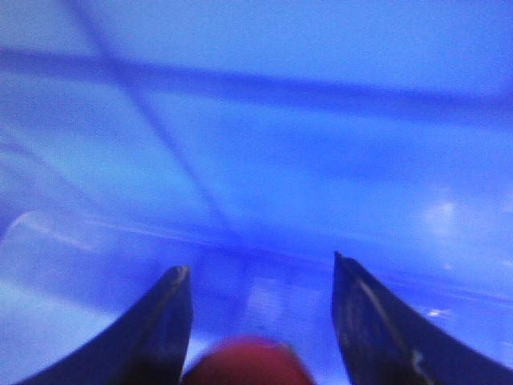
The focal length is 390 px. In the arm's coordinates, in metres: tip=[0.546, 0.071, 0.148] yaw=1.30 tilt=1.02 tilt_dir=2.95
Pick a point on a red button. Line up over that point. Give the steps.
Red button: pixel (247, 362)
Going straight down, the gripper lands at: (281, 342)
Error right in the picture ≈ -0.005 m
Error up in the picture ≈ -0.018 m
Picture right, in the arm's axes = (cos(yaw), sin(yaw)) = (cos(1.30), sin(1.30)) = (0.267, 0.964)
Picture up, in the arm's axes = (-sin(yaw), cos(yaw)) = (-0.964, 0.267)
Move = error right × picture right + error up × picture up = -0.005 × (0.267, 0.964) + (-0.018) × (-0.964, 0.267) = (0.016, -0.010) m
New position = tip + move = (0.546, 0.071) + (0.016, -0.010) = (0.562, 0.061) m
Distance to move = √(0.016² + (-0.010)²) = 0.019 m
Already lined up (within 0.02 m)? 0.019 < 0.02, so yes
